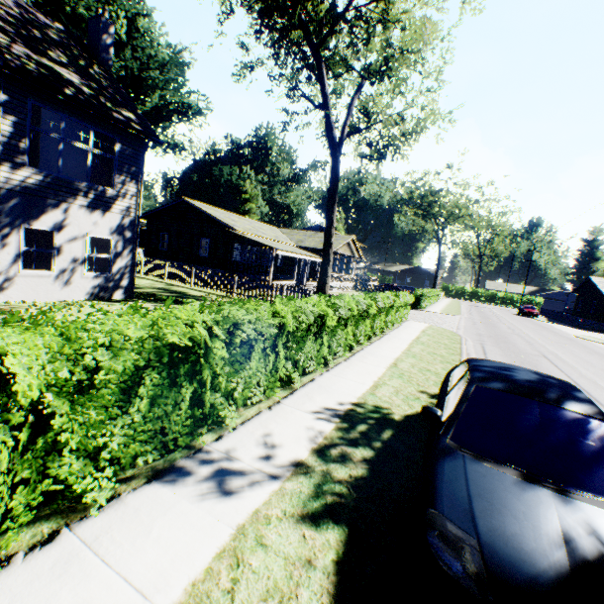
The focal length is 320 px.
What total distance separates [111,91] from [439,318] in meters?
23.8

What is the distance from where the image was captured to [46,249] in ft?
36.9

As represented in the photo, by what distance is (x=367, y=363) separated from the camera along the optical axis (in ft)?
29.8

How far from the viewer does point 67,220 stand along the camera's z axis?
1144 centimetres

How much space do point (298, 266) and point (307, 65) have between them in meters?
19.3

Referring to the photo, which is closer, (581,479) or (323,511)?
(581,479)

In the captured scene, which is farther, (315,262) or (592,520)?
(315,262)

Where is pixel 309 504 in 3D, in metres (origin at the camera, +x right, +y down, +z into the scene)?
(0.08, 2.20, 3.40)

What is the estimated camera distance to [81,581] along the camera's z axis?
2.34m

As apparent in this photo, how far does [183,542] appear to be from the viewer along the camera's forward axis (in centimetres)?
277

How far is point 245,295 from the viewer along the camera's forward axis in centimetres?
1938

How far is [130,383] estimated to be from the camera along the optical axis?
3209 mm

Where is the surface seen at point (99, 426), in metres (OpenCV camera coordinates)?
(-1.87, 1.15, 2.94)

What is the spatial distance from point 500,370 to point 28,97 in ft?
47.1

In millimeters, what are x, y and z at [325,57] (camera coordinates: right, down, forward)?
(1468, -15180, 19920)

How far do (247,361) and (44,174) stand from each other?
10692 millimetres

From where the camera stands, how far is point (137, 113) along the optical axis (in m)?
13.8

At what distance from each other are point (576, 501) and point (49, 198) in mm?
14504

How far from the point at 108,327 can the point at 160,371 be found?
0.89 meters

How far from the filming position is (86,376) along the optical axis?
2.78 metres

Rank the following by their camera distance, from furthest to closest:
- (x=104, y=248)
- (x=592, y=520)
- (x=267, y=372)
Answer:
(x=104, y=248), (x=267, y=372), (x=592, y=520)

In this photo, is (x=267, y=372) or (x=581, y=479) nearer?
(x=581, y=479)

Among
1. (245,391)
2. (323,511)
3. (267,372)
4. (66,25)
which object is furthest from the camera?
(66,25)
